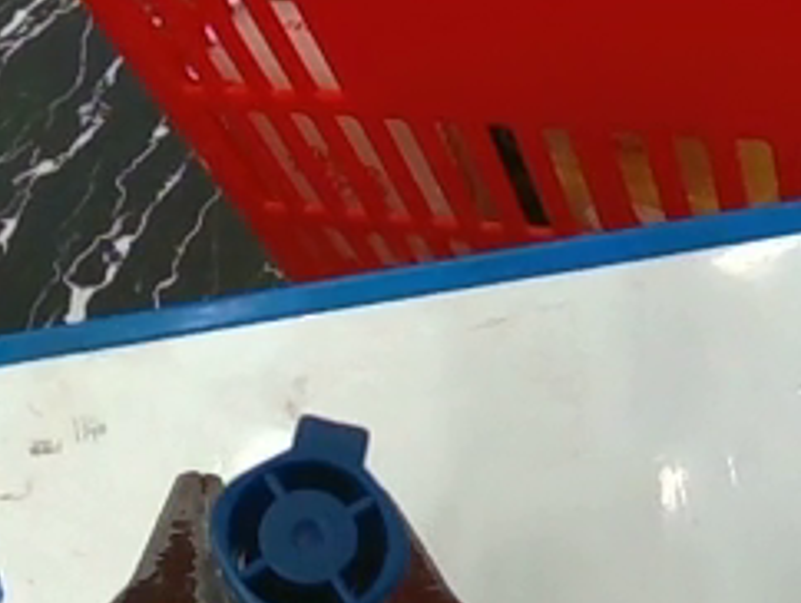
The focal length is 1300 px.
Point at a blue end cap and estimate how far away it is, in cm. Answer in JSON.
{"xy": [309, 531], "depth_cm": 9.9}
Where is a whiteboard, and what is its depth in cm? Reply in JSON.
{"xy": [706, 455], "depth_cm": 22.1}
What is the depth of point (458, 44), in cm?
30.3
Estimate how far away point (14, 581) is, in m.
0.248
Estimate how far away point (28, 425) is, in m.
0.246
